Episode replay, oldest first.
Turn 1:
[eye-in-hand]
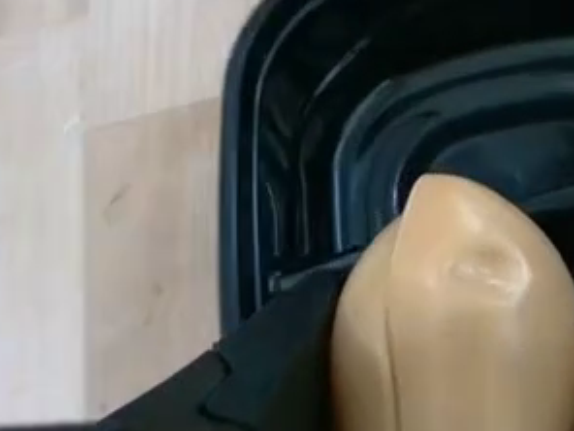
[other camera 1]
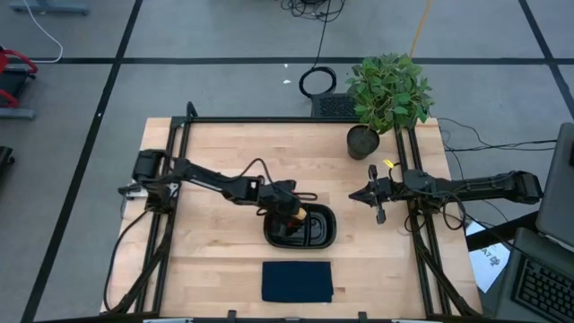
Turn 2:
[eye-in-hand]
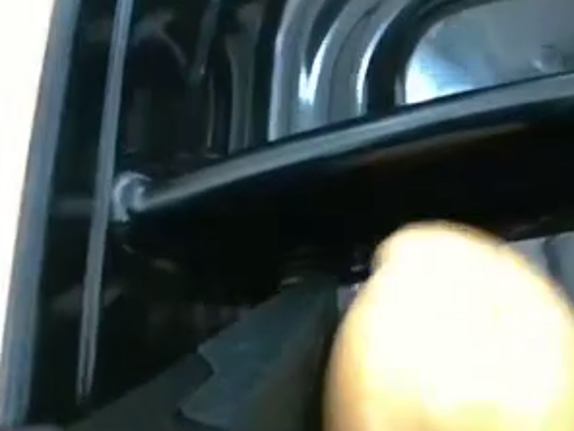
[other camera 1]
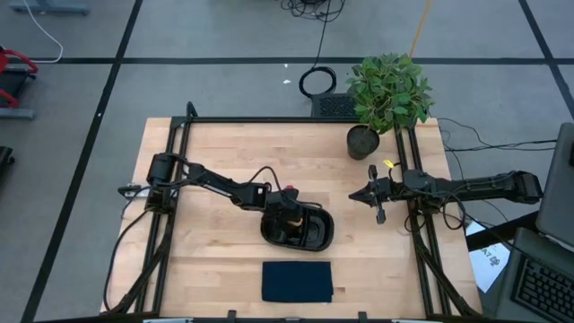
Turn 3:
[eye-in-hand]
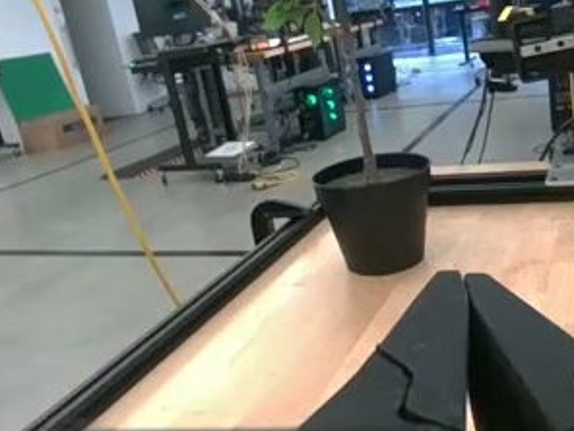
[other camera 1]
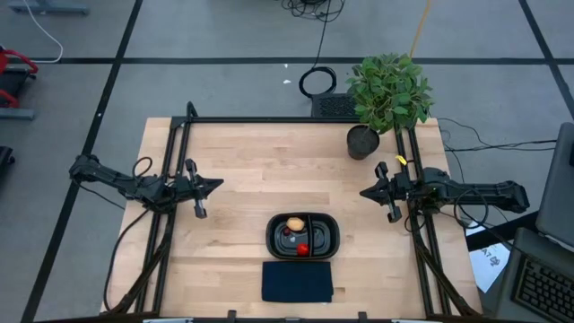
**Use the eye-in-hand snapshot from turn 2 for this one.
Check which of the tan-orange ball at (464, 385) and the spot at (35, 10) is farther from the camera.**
The spot at (35, 10)

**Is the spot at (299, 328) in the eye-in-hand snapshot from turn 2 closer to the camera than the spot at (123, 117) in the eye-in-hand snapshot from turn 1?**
Yes

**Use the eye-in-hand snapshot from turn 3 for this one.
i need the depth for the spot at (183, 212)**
164.9 inches

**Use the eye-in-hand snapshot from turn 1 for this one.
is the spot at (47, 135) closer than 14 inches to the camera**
Yes

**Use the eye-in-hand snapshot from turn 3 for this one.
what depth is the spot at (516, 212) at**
27.5 inches

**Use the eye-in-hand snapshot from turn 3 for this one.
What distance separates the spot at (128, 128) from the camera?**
263.8 inches

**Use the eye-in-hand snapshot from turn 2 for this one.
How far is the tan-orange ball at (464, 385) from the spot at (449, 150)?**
1.3 inches

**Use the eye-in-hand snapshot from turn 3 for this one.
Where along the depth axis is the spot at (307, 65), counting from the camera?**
228.4 inches

